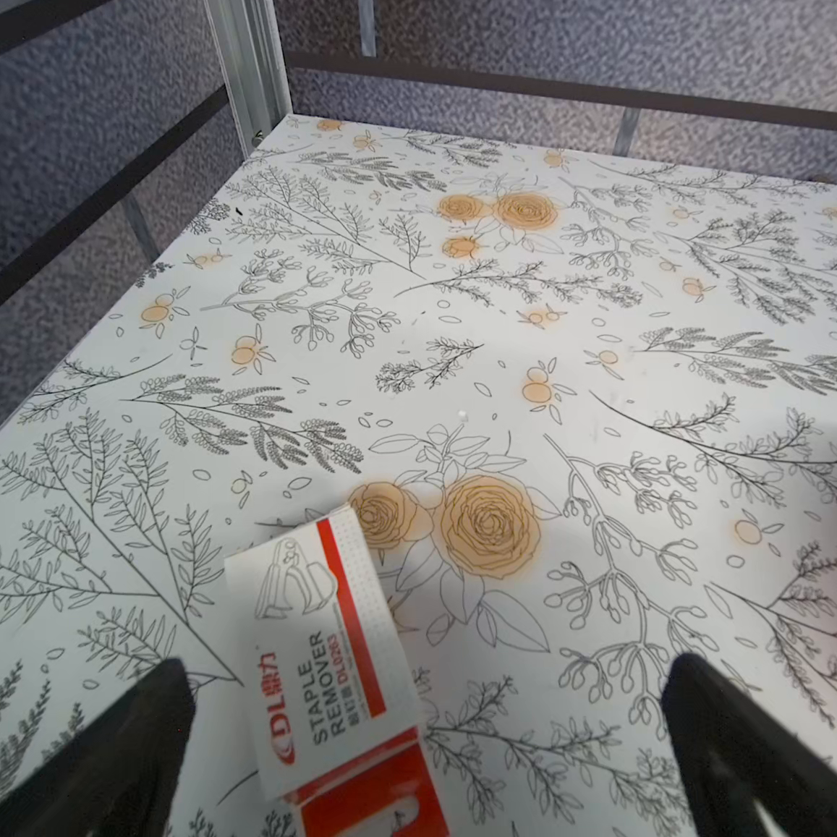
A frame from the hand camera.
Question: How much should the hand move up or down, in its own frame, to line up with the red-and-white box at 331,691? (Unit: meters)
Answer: Down: 0.030 meters

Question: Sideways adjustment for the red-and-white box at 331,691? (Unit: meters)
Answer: Left: 0.023 meters

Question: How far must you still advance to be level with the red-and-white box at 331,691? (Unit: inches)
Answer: About 0.7 inches

